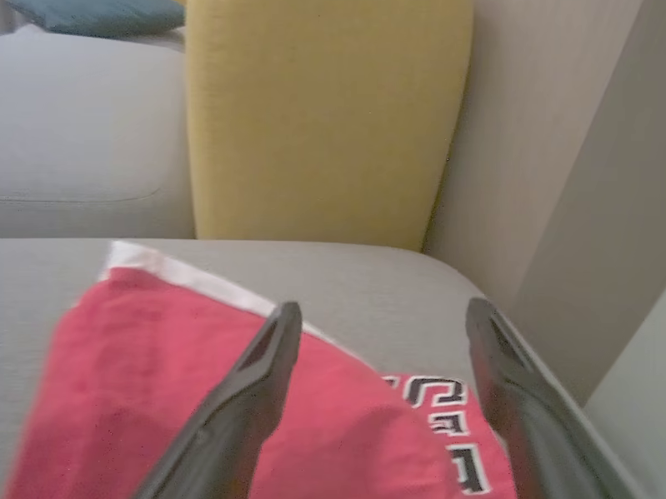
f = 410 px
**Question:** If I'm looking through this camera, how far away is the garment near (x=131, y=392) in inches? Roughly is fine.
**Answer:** approximately 5 in

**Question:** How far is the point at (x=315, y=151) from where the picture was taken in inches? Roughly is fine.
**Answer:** approximately 18 in

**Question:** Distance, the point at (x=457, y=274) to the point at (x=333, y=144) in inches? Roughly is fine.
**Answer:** approximately 8 in

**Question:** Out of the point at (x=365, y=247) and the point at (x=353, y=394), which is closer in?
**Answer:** the point at (x=353, y=394)

